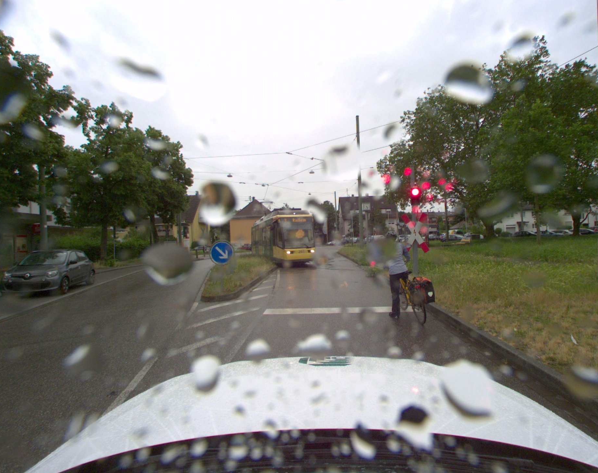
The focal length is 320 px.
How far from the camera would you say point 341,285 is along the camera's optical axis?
10029 millimetres

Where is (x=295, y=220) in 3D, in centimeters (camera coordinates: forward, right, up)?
(1825, -15, 90)

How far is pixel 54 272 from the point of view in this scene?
11367 mm

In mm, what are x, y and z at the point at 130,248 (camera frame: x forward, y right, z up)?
(34507, -17533, -1222)

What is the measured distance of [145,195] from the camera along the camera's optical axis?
87.9 ft

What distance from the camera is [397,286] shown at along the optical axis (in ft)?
21.1

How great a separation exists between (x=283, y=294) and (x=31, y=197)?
52.3 feet

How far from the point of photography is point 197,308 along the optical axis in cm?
867

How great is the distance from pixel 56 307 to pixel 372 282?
30.3ft

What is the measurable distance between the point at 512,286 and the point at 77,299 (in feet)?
40.4

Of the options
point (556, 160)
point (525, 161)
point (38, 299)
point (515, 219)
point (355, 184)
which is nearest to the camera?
point (38, 299)

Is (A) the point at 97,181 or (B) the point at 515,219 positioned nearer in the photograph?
(A) the point at 97,181

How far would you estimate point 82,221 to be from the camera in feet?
73.3

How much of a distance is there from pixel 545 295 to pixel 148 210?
28452 millimetres

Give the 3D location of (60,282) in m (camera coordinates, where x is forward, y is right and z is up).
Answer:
(11.36, -8.05, -1.55)

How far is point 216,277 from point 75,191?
51.0 feet

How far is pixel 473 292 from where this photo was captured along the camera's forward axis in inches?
256

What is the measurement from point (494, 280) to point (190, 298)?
24.7 ft

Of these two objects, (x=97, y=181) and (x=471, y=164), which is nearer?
(x=97, y=181)

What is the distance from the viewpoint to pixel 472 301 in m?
6.20

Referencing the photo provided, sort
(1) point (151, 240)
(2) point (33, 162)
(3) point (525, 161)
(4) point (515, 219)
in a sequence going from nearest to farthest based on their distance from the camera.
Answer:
(2) point (33, 162) < (3) point (525, 161) < (1) point (151, 240) < (4) point (515, 219)

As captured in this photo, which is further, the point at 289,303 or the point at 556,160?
the point at 556,160

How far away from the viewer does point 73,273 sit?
1158cm
